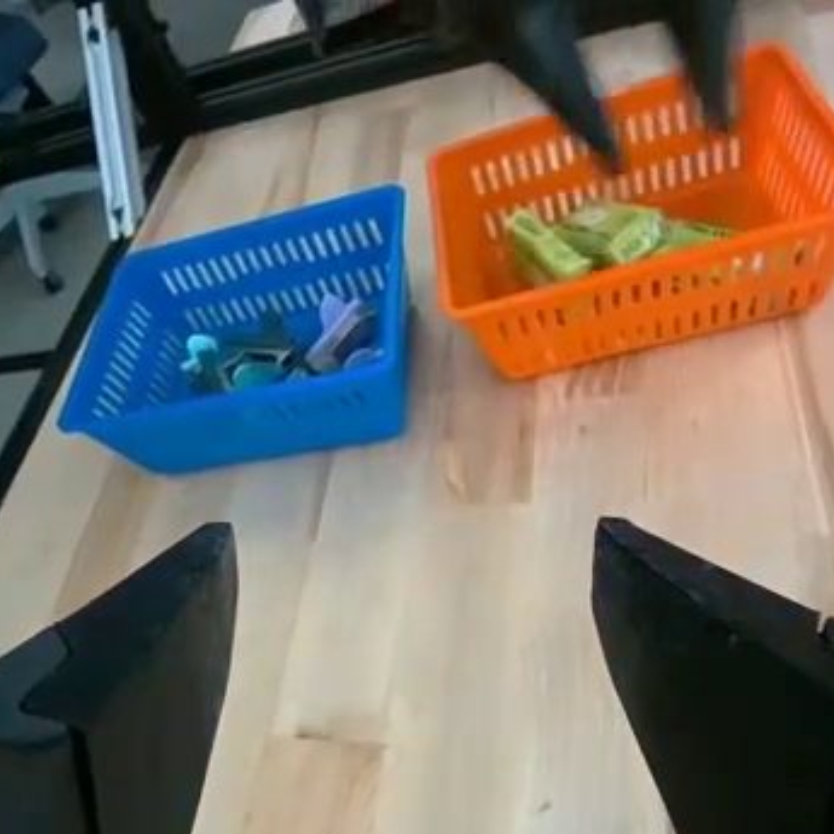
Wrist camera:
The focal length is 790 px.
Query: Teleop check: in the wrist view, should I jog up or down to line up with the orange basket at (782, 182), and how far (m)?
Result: Up by 0.037 metres.
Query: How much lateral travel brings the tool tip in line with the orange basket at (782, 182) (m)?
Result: Right by 0.165 metres.
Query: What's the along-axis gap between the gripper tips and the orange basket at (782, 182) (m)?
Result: 0.242 metres.
